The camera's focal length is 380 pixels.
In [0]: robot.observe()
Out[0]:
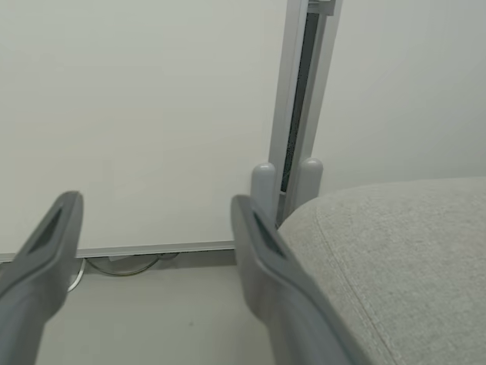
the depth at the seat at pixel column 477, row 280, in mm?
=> ~271 millimetres.
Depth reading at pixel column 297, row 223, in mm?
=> ~385 millimetres.
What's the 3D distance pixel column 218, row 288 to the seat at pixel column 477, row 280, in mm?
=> ~513 millimetres.
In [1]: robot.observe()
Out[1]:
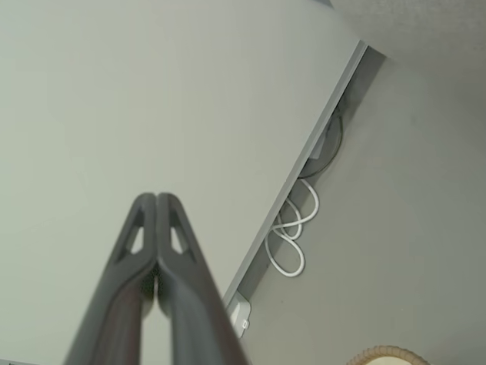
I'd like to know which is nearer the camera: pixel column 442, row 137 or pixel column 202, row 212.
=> Pixel column 442, row 137.
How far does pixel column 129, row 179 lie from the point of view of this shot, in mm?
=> ~685 millimetres.
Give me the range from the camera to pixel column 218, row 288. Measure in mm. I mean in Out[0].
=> ~724 millimetres.
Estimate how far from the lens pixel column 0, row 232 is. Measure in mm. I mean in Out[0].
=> ~590 millimetres.
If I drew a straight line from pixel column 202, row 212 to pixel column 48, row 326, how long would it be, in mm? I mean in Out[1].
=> ~438 millimetres.
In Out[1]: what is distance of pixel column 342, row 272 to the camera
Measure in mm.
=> ~720 millimetres.
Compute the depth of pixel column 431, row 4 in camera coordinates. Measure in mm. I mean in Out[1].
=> ~263 millimetres.
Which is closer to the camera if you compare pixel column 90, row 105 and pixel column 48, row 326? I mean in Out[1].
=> Pixel column 90, row 105.
